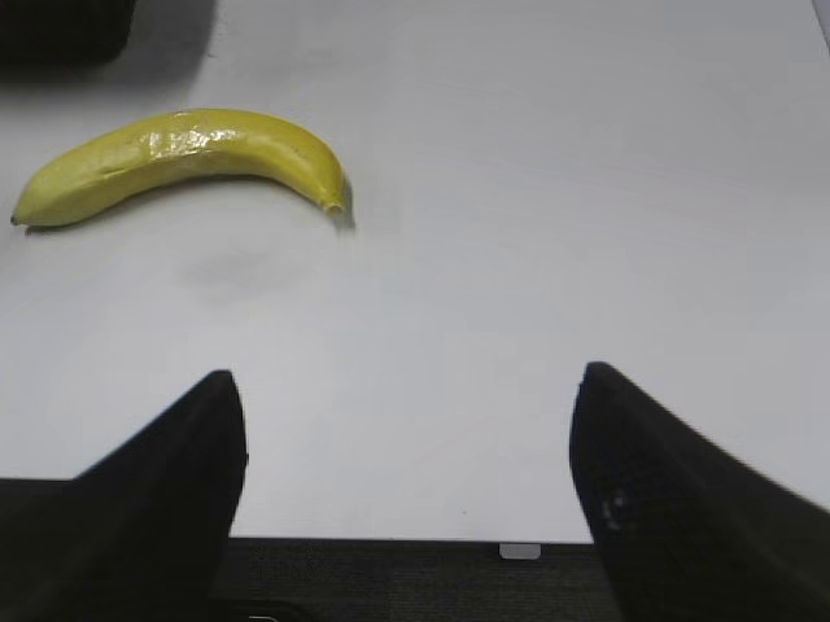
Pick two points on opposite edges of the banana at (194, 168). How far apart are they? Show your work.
Real size ≈ 16.3 cm
Edges: (40, 169), (341, 168)
Size in the image = √((341 − 40)² + (169 − 168)²) = 301 px
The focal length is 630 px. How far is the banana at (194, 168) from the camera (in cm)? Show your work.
Distance = focal length × real size ÷ size in the image = 630 × 16.3 ÷ 301 = 34.1 cm
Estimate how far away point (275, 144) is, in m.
0.353
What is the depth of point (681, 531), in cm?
7.9
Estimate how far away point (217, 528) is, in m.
0.106
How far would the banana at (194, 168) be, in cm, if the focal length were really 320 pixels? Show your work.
Distance = focal length × real size ÷ size in the image = 320 × 16.3 ÷ 301 = 17.3 cm
